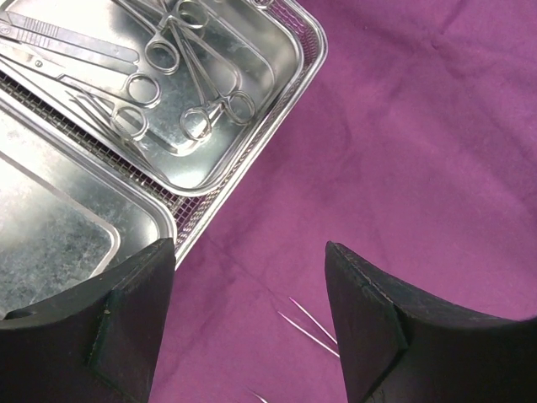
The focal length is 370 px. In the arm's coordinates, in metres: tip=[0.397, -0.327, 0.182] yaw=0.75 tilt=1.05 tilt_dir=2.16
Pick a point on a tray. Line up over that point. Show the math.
Tray: pixel (19, 221)
Where the gripper would land: (197, 254)
Offset right in the image: about -0.130 m
Offset up in the image: about 0.022 m
Image right, in the arm's axes = (cos(yaw), sin(yaw)) = (cos(0.75), sin(0.75)) = (0.732, 0.682)
Image up, in the arm's axes = (-sin(yaw), cos(yaw)) = (-0.682, 0.732)
Move = offset right * image right + offset up * image up = -0.130 * (0.732, 0.682) + 0.022 * (-0.682, 0.732) = (-0.110, -0.073) m
New position = tip + move = (0.397, -0.327) + (-0.110, -0.073) = (0.287, -0.400) m
Length of the move = sqrt((-0.110)^2 + (-0.073)^2) = 0.132 m
Lined up to begin with (within 0.02 m)? 0.132 >= 0.02, so no
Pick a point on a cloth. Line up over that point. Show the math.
Cloth: pixel (434, 162)
Where the gripper would land: (197, 254)
Offset right in the image: about 0.245 m
Offset up in the image: about 0.097 m
Image right, in the arm's axes = (cos(yaw), sin(yaw)) = (cos(0.75), sin(0.75)) = (0.732, 0.682)
Image up, in the arm's axes = (-sin(yaw), cos(yaw)) = (-0.682, 0.732)
Move = offset right * image right + offset up * image up = 0.245 * (0.732, 0.682) + 0.097 * (-0.682, 0.732) = (0.113, 0.238) m
New position = tip + move = (0.397, -0.327) + (0.113, 0.238) = (0.510, -0.089) m
Length of the move = sqrt(0.113^2 + 0.238^2) = 0.263 m
Lined up to begin with (within 0.02 m)? 0.263 >= 0.02, so no
